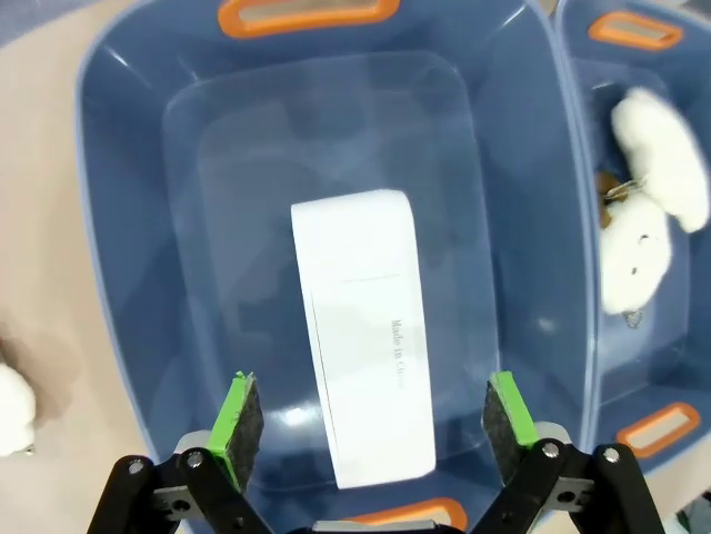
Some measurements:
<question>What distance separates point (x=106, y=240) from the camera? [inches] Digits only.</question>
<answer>5.3</answer>
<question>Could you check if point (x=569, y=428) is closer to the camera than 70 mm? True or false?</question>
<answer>false</answer>
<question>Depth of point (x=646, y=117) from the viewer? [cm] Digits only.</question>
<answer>19.1</answer>
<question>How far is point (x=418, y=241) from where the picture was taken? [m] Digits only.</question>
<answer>0.227</answer>
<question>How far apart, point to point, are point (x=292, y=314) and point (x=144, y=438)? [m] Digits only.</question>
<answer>0.110</answer>
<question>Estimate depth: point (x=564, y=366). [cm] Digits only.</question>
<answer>17.5</answer>
